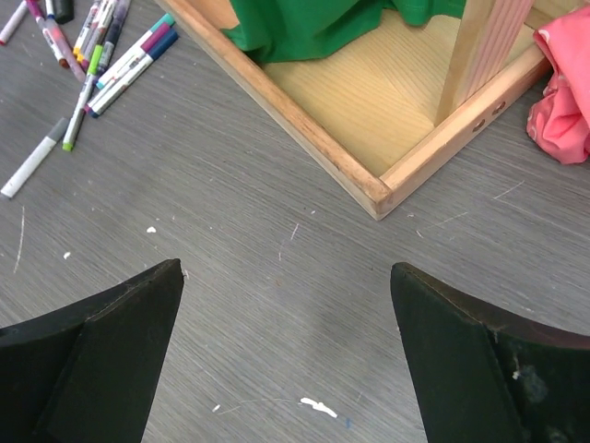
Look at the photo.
> how much to nudge the hand left or right for the small purple pen cap @ (164, 27)
(in cm)
Left 14.6 cm.
> how much to nudge the hand left or right for the green cap @ (97, 53)
(in cm)
Left 23.6 cm.
> Going 91 cm along the direction the fingers point: short of the green cap @ (97, 53) still? Reply YES or NO.
NO.
> From where this photo was taken, how far away is the small purple pen cap @ (164, 27)? (in cm)
About 42.3 cm.
